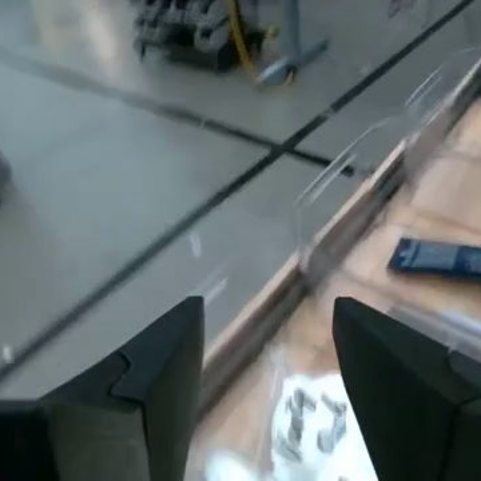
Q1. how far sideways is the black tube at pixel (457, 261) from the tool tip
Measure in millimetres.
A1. right 179

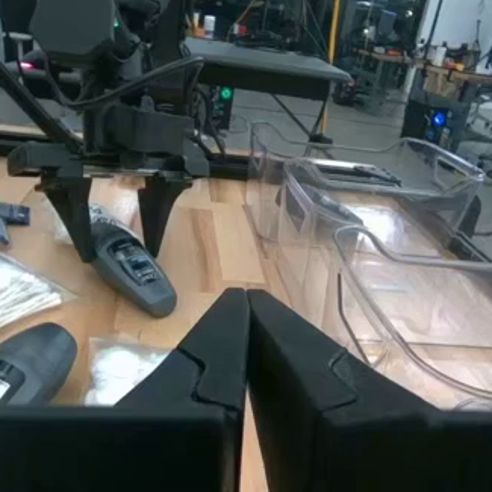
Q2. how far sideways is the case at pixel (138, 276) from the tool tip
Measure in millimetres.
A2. left 67

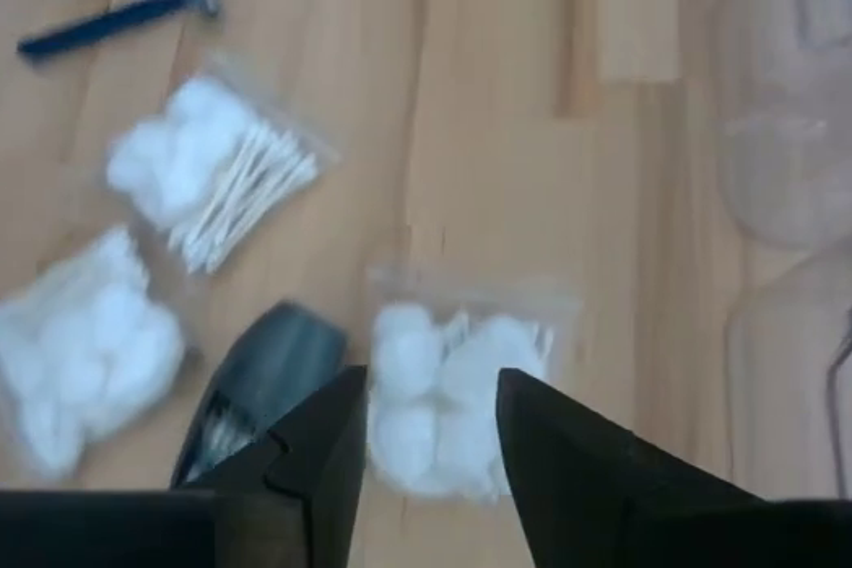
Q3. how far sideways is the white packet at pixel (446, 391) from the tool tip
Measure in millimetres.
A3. right 12

